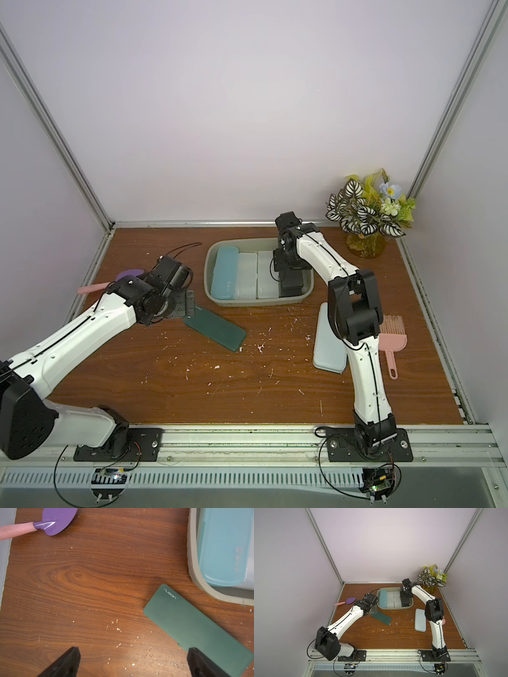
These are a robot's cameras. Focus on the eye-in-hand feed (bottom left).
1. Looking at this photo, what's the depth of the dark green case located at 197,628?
Around 7.9 inches.
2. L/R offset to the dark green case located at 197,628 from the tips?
Right by 4.6 inches.
